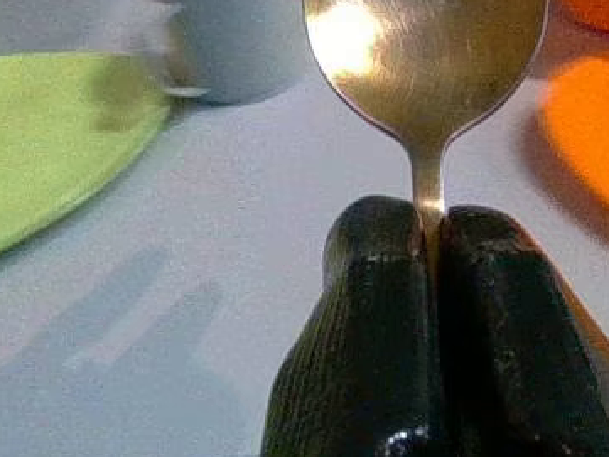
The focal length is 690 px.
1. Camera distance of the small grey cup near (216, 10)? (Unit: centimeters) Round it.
35 centimetres
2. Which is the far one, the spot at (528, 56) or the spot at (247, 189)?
The spot at (247, 189)
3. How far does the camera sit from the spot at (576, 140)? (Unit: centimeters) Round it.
31 centimetres
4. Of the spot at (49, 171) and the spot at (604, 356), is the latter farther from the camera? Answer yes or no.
No
